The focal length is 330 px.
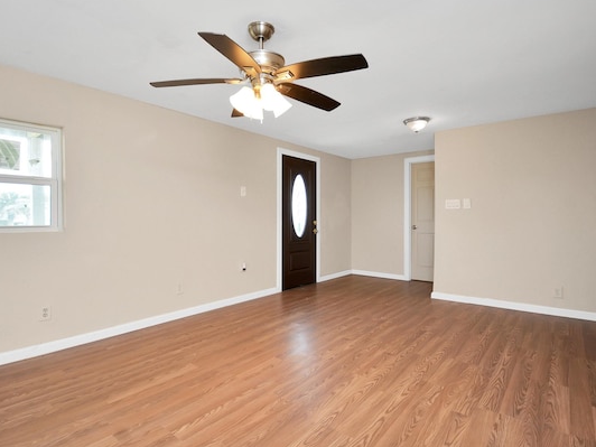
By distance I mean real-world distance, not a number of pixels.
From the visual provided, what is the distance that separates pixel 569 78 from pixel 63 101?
4.60 meters

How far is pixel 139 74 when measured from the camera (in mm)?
2815

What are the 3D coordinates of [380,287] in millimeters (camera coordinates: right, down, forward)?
(1397, 1096, 5748)

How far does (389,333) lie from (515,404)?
4.49 feet

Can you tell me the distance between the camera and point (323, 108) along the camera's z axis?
247 cm

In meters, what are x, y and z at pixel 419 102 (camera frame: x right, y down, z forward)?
(1.30, -1.30, 3.62)

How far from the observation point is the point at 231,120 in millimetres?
4200

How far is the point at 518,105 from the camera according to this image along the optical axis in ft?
12.6

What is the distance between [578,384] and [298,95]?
2.86 m

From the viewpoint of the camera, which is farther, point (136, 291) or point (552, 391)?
point (136, 291)

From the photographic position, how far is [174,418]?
1.97 meters

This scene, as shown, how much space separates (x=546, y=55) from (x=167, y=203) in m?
3.73

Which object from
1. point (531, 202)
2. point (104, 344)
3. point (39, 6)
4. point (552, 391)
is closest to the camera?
point (39, 6)

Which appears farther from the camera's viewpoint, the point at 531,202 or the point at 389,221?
the point at 389,221

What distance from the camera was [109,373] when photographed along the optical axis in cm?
251

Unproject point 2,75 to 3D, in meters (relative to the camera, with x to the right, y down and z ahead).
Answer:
(-2.42, -1.21, 2.59)

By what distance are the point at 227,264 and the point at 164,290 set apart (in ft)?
3.17

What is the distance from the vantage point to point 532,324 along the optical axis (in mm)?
3839

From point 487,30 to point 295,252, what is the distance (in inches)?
159

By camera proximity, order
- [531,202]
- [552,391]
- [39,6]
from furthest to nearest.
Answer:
[531,202] > [552,391] > [39,6]

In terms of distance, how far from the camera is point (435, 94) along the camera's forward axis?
11.2 feet

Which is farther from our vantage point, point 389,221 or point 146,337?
point 389,221

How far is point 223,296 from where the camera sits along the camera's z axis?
440cm
